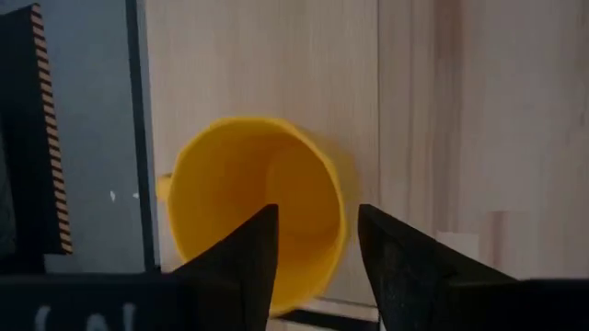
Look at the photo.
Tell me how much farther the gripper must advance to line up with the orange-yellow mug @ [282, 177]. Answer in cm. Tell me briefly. 10.9 cm or so.
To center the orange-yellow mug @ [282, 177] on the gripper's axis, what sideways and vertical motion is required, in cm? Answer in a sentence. Move the gripper 2.0 cm to the left and 2.6 cm down.
